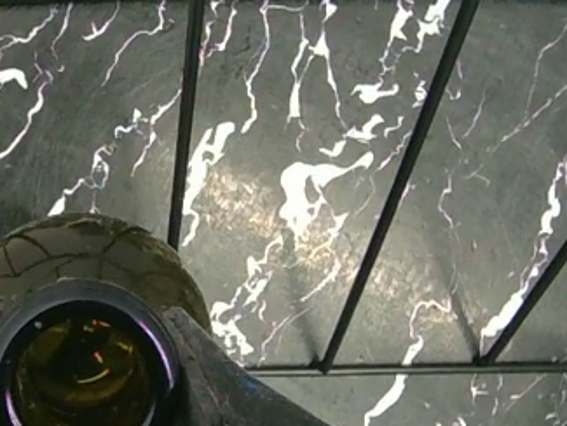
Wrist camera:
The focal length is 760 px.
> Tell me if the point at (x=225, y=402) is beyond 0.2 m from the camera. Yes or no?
No
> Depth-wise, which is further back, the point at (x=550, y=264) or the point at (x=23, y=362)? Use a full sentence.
Comparing the point at (x=550, y=264) with the point at (x=23, y=362), the object at greater depth is the point at (x=550, y=264).
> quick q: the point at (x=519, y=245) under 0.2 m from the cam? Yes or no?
No
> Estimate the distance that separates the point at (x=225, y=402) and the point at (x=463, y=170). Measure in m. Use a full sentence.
The straight-line distance between the point at (x=225, y=402) and the point at (x=463, y=170) is 0.347 m.
